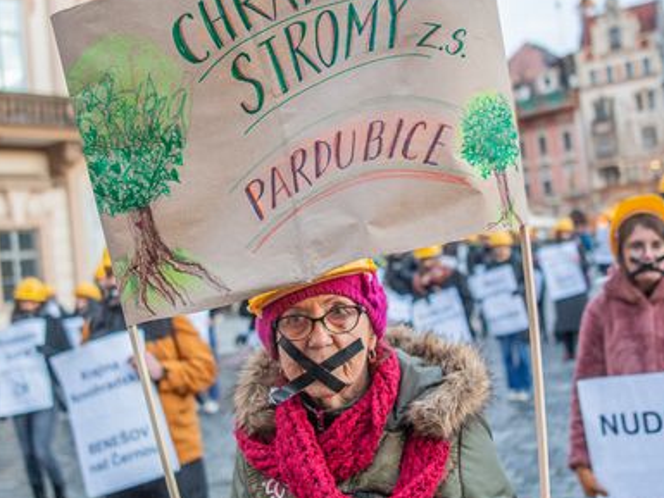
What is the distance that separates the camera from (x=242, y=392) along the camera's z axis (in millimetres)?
2328

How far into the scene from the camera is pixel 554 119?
6347 cm

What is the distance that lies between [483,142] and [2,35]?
65.5 ft

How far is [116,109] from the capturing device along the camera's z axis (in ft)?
6.53

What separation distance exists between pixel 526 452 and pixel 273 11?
6043 mm

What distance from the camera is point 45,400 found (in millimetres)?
7030

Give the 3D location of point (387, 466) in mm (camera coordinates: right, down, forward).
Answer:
(138, 540, 2082)

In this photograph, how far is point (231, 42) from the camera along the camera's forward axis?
1.93 m

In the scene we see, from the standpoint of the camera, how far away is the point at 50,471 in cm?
696

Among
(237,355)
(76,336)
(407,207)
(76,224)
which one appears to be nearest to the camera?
(407,207)

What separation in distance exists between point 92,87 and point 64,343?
394cm

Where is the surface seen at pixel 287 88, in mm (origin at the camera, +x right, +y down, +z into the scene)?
(-103, -371, 1922)

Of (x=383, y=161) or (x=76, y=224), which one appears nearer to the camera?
(x=383, y=161)

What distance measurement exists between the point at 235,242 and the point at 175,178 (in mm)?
213

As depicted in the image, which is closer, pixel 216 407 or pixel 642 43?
pixel 216 407

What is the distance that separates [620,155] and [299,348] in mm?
61021

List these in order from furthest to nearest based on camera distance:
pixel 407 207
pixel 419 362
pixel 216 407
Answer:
1. pixel 216 407
2. pixel 419 362
3. pixel 407 207

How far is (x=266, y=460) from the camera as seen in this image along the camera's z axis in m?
2.16

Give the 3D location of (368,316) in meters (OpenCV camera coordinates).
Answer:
(0.10, 0.17, 2.18)

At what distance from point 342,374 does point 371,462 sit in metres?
0.23

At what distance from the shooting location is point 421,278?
32.0 ft

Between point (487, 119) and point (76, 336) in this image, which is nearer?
point (487, 119)

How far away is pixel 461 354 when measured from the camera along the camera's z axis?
230cm
